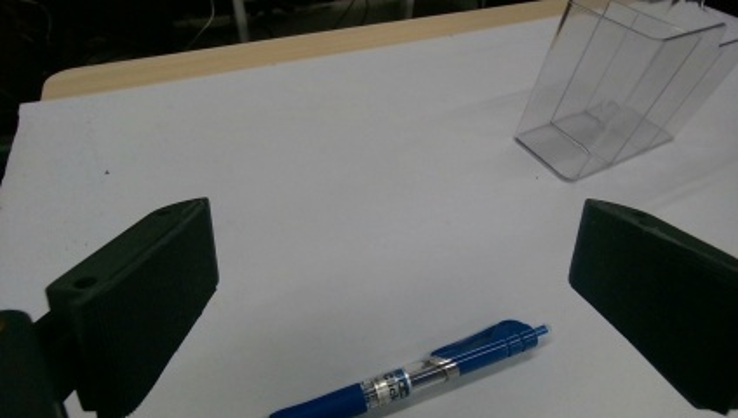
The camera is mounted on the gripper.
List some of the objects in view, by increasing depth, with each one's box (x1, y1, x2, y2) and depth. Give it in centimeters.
- blue pen: [270, 320, 548, 418], 17.8 cm
- clear plastic container: [515, 0, 738, 181], 21.2 cm

